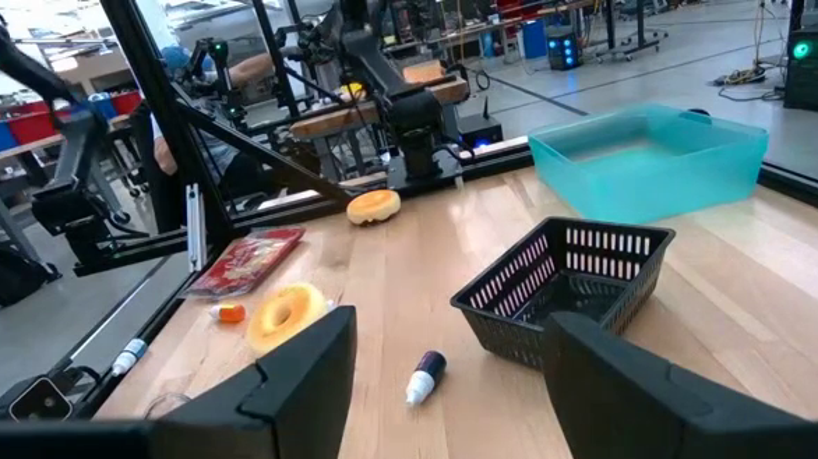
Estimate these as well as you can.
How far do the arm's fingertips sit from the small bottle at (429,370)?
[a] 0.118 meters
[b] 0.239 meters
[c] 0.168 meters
[b] 0.239 meters

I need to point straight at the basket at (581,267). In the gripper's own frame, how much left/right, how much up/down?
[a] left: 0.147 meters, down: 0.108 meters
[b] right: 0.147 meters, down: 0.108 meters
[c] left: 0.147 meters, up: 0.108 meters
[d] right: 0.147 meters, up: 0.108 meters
[b] right: 0.147 meters, down: 0.108 meters

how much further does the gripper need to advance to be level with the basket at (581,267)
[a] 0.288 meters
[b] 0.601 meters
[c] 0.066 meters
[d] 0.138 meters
[a] 0.288 meters

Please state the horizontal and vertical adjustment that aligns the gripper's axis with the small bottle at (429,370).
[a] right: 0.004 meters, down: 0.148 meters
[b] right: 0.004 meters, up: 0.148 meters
[a] right: 0.004 meters, down: 0.148 meters

